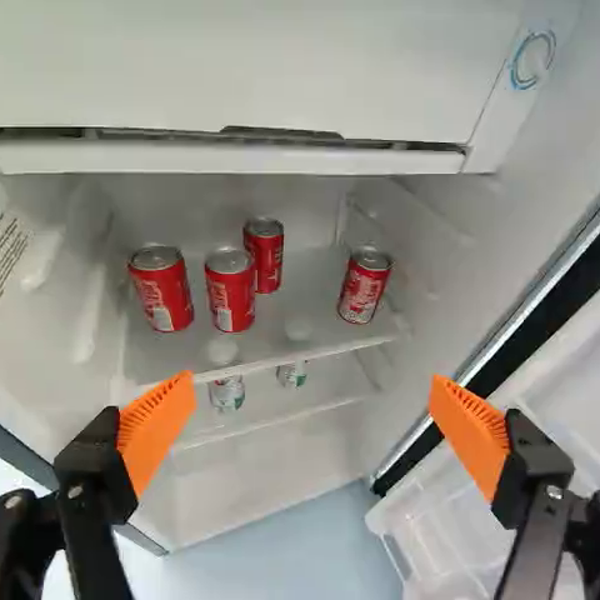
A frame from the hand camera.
How broad is the lone red can?
[A] 8.4 centimeters
[B] 13.2 centimeters
[C] 5.3 centimeters
-> C
How long would the lone red can be if I held it up to a ruler?
[A] 11.1 centimeters
[B] 21.6 centimeters
-> A
